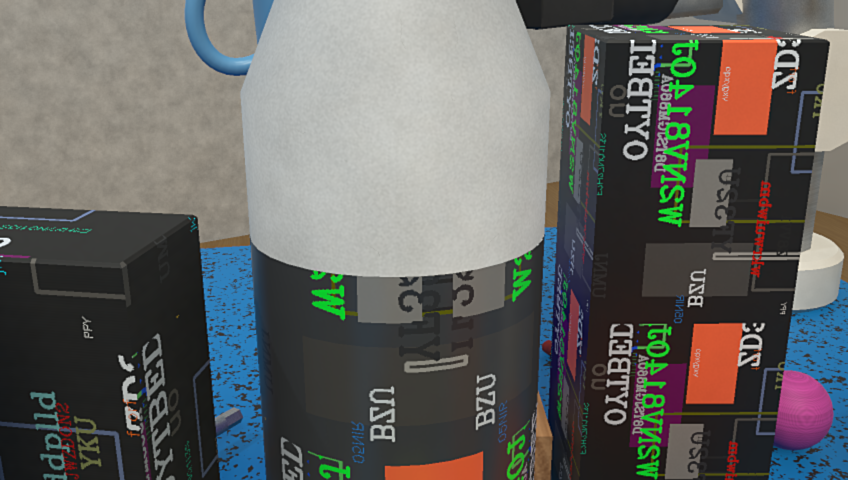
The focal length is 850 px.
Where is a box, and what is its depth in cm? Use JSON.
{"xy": [678, 246], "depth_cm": 27.8}
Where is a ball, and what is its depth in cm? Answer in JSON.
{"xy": [802, 412], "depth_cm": 37.8}
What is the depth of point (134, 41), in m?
3.05
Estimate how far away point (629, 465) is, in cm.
30.3
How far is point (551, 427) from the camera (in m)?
0.37
